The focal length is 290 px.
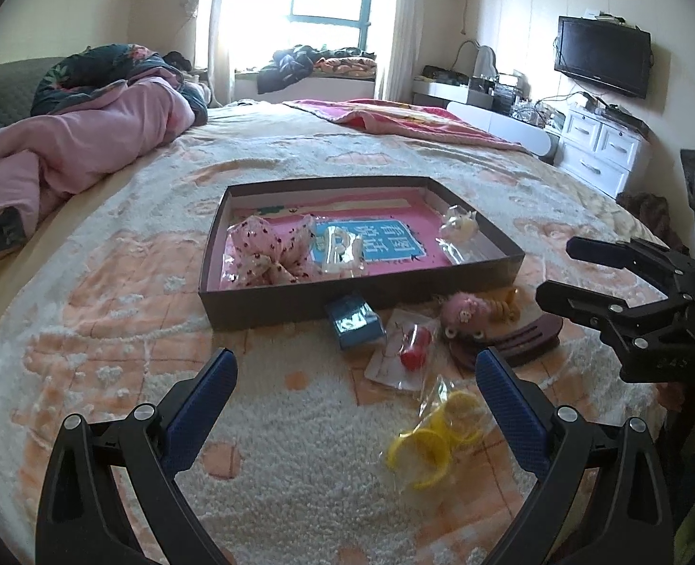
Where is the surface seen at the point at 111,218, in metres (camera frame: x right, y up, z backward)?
(-0.374, 0.096, -0.345)

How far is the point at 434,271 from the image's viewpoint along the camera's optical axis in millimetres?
232

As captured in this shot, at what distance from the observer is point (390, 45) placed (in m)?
2.129

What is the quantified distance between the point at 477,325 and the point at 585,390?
0.121 metres

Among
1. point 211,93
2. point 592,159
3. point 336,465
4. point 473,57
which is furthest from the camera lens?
point 473,57

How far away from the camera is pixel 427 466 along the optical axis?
138 millimetres

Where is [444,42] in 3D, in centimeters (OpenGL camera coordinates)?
(104.1, 257.3, -226.1)

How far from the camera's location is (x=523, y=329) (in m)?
0.213

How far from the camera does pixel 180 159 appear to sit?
554 mm

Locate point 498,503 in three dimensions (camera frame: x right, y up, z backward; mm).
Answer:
(87, -131, -119)

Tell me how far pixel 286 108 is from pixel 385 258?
1.337 meters

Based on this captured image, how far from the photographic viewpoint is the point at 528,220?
0.431 meters

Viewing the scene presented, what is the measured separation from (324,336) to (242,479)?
120 millimetres

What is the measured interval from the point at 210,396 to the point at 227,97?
273.9 centimetres

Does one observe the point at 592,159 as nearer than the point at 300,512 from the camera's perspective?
No

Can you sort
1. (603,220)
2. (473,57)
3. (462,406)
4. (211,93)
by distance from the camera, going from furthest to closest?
(473,57) > (211,93) > (603,220) > (462,406)

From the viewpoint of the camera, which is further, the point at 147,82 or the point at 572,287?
the point at 147,82

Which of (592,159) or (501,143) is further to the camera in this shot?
(592,159)

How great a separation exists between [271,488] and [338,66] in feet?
10.159

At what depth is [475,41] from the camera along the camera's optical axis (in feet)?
6.548

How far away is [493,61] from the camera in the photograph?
74.57 inches

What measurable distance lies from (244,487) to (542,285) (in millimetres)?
193

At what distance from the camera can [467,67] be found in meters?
2.320
